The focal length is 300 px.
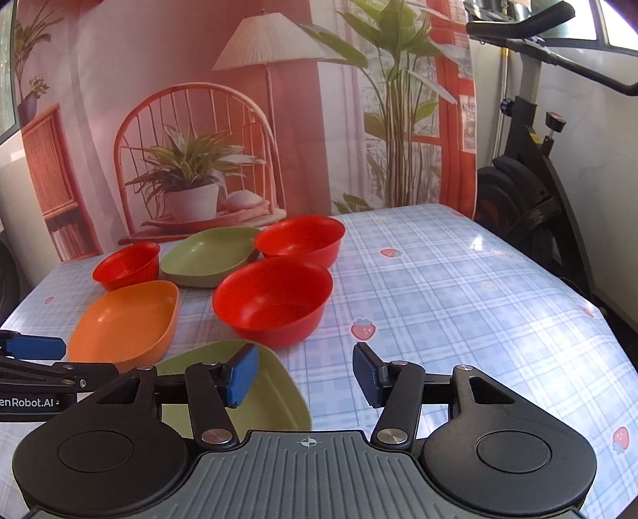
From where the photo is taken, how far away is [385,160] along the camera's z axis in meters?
0.646

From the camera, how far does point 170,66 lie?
1.568ft

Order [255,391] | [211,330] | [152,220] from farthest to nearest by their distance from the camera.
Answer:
[152,220] > [211,330] > [255,391]

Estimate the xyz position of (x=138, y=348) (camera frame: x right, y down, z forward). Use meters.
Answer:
(-0.186, 0.077, 0.288)

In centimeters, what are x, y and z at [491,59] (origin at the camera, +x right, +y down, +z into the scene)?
(66.9, -79.3, 69.6)

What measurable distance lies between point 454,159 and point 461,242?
347 millimetres

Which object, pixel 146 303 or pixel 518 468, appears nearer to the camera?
pixel 518 468

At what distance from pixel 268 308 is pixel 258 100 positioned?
47.6cm

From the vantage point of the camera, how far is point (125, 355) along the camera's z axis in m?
0.281

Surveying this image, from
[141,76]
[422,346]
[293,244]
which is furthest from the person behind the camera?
[141,76]

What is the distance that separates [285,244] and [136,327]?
0.231 m

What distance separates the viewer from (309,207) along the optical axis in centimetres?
71.1

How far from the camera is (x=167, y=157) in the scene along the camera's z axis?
597 mm

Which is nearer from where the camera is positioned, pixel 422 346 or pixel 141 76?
pixel 422 346

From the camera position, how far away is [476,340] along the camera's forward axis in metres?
0.251

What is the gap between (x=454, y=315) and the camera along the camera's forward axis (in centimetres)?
28.4

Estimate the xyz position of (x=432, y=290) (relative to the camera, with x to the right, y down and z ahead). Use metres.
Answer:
(0.147, 0.012, 0.326)

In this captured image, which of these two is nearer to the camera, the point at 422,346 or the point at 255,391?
the point at 255,391

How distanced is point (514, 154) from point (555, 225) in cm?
22.3

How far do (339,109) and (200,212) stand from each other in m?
0.403

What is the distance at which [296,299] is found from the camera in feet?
1.062

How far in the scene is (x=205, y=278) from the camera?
359 mm

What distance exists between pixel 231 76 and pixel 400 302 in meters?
0.559
